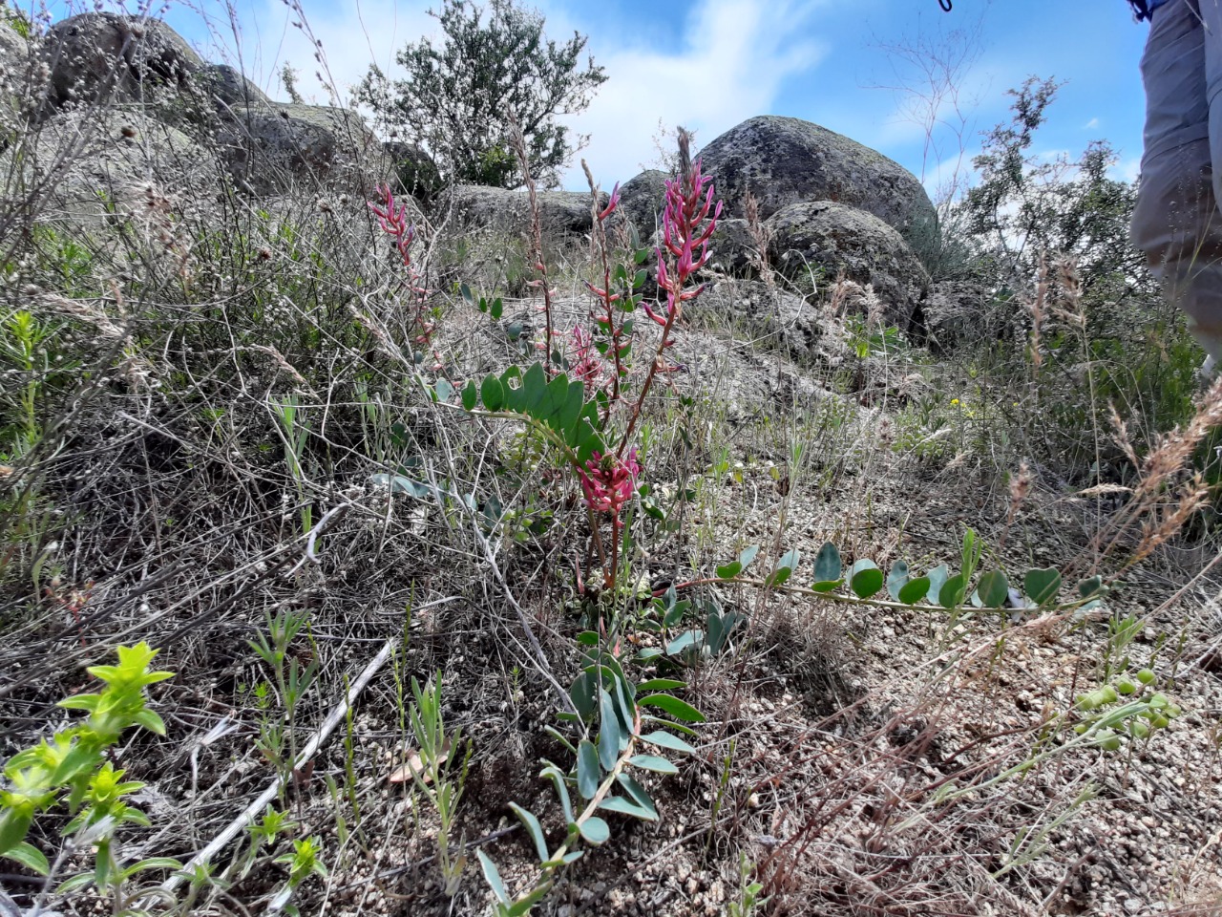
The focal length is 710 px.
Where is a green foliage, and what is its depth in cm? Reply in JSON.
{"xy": [284, 688], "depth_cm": 41.3}
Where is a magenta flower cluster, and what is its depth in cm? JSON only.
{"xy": [684, 240], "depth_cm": 46.4}
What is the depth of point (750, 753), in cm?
47.1
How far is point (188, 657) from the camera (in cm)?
48.9
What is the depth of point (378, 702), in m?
0.498
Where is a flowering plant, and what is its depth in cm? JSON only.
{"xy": [404, 248], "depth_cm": 62.8}
